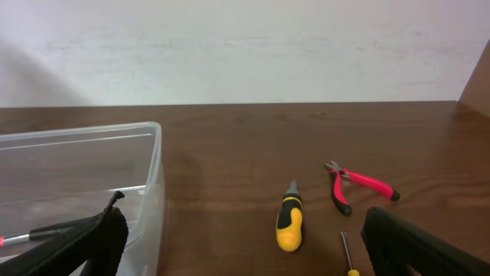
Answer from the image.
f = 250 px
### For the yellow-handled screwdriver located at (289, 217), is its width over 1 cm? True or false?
true

